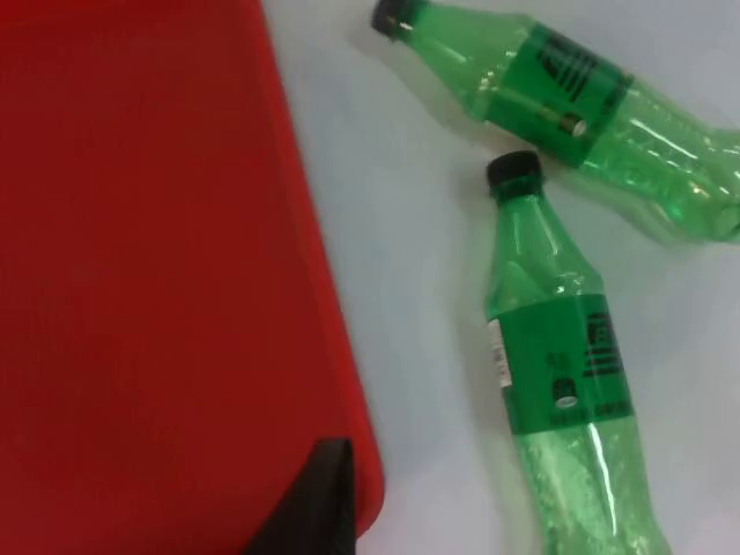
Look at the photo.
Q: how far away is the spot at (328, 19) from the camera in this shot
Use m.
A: Roughly 0.433 m.
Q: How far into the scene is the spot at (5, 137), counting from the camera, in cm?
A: Roughly 39.9 cm.
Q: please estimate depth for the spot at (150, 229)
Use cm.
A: Roughly 39.2 cm.
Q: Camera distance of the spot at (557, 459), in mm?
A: Roughly 336 mm.
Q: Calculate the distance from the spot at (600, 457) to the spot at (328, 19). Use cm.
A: Roughly 29.4 cm.
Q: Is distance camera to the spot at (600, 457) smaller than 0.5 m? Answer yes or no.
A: Yes.
